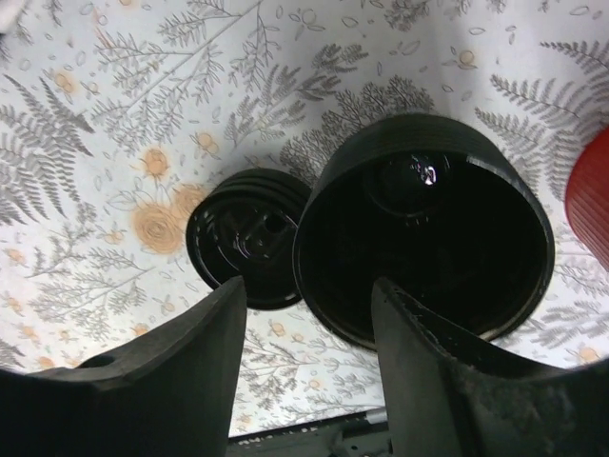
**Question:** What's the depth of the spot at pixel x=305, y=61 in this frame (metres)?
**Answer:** I'd say 0.254 metres.

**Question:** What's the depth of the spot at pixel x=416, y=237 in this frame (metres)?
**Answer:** Close to 0.215 metres.

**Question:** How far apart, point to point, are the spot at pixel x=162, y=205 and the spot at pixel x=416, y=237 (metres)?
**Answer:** Straight line: 0.201 metres.

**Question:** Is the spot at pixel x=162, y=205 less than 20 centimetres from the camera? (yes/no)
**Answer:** no

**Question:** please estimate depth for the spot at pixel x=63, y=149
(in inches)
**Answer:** 12.4 inches.

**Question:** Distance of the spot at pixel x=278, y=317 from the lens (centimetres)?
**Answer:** 35.0 centimetres.

